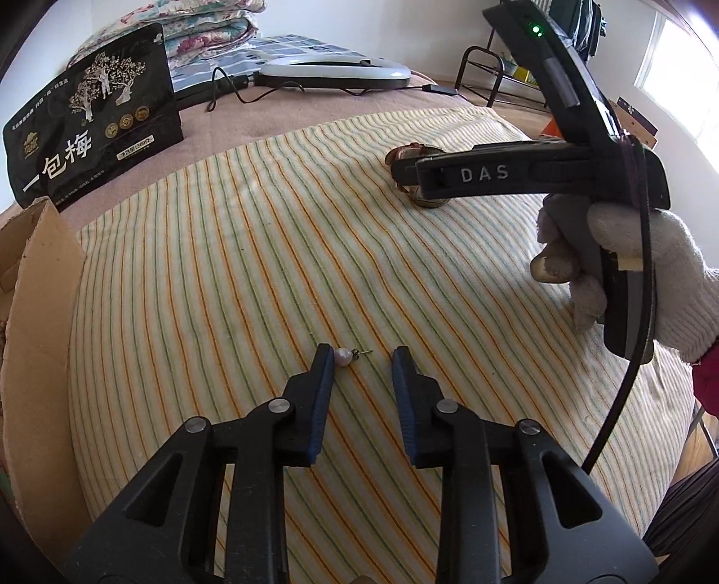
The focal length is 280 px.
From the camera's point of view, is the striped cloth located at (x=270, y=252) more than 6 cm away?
yes
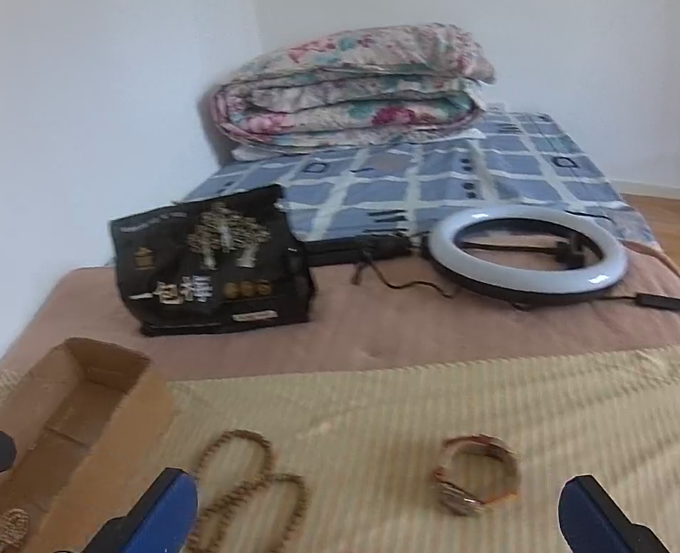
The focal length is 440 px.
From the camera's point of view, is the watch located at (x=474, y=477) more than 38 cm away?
no
